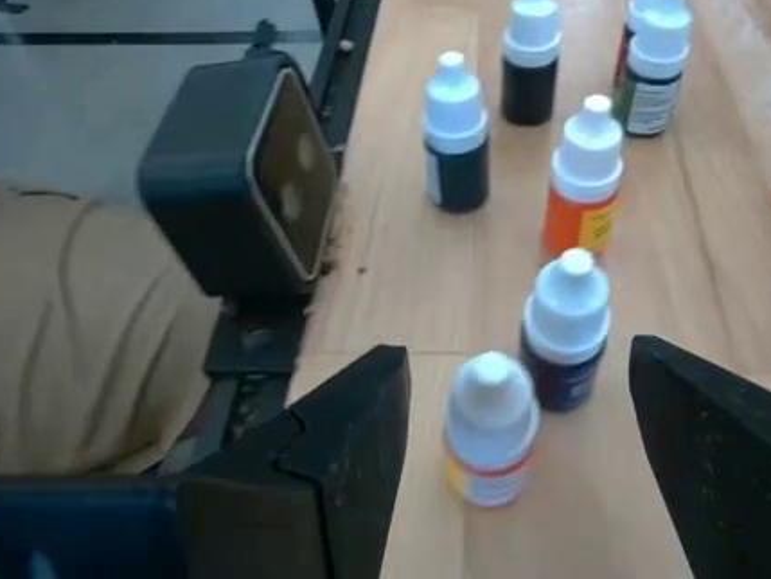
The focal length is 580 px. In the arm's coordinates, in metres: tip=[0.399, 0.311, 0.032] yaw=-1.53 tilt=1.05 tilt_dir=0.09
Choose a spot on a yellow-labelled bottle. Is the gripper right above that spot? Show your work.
Yellow-labelled bottle: at (491, 430)
Going straight down, the gripper lands at: (525, 436)
Gap right in the picture ≈ -0.007 m
Gap up in the picture ≈ -0.014 m
Picture right, in the arm's axes = (cos(yaw), sin(yaw)) = (cos(-1.53), sin(-1.53)) = (0.041, -0.999)
Picture up, in the arm's axes = (-sin(yaw), cos(yaw)) = (0.999, 0.041)
Move = gap right · picture right + gap up · picture up = -0.007 · (0.041, -0.999) + (-0.014) · (0.999, 0.041) = (-0.014, 0.006) m
Target = tip + move = (0.399, 0.311) + (-0.014, 0.006) = (0.385, 0.317) m
Distance to move = √((-0.014)² + 0.006²) = 0.015 m
Lined up (within 0.02 m)? 0.015 < 0.02, so yes
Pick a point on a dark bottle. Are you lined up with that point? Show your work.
Dark bottle: at (568, 331)
Going straight down, the gripper lands at: (525, 436)
Gap right in the picture ≈ 0.009 m
Gap up in the picture ≈ 0.007 m
Picture right, in the arm's axes = (cos(yaw), sin(yaw)) = (cos(-1.53), sin(-1.53)) = (0.041, -0.999)
Picture up, in the arm's axes = (-sin(yaw), cos(yaw)) = (0.999, 0.041)
Move = gap right · picture right + gap up · picture up = 0.009 · (0.041, -0.999) + 0.007 · (0.999, 0.041) = (0.007, -0.009) m
Target = tip + move = (0.399, 0.311) + (0.007, -0.009) = (0.406, 0.302) m
Distance to move = √(0.007² + (-0.009)²) = 0.011 m
Lined up (within 0.02 m)? 0.011 < 0.02, so yes
